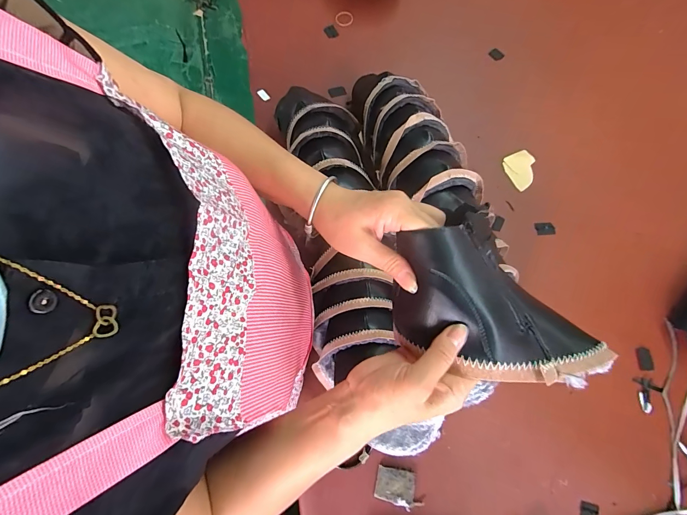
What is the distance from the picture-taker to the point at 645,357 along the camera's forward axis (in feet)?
2.21

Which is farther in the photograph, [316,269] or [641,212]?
[641,212]

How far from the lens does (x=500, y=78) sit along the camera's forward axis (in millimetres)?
860

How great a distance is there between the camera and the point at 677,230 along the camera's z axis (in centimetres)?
72.1

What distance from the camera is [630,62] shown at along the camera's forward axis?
32.13 inches

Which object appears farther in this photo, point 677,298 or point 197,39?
point 197,39

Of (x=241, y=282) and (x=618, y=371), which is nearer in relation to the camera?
(x=241, y=282)

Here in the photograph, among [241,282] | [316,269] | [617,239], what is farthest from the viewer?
[617,239]

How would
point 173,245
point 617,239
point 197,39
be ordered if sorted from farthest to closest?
point 197,39
point 617,239
point 173,245

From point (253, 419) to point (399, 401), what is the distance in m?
0.20

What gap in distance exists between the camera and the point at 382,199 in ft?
0.99

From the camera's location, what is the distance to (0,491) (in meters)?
0.14

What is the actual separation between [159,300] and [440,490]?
64.2 centimetres

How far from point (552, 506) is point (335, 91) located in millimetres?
993

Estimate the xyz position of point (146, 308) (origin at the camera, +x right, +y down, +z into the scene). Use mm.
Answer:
(-113, 29, 191)

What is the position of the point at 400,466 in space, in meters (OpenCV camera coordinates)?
(0.106, 0.386, 0.619)

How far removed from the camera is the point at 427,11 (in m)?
0.92

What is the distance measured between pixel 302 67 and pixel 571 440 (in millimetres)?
1060

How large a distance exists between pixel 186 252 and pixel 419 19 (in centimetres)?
99.2

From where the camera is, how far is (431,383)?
263 mm

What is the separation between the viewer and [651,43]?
82.3 centimetres

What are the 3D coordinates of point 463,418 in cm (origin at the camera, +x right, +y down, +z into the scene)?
(22.8, 30.7, 63.6)

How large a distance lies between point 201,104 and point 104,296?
0.940ft
